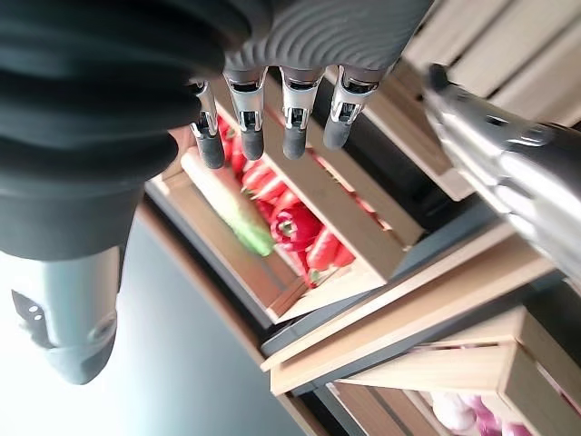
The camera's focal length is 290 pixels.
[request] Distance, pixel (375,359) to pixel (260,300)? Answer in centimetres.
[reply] They're about 30.7 cm apart.
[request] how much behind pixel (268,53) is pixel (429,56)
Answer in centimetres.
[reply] Pixel (429,56) is farther by 40.8 cm.
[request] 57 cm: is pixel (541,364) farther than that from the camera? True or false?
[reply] false
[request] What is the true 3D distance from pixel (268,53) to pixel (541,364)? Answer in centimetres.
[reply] Around 49.2 cm, point to point.
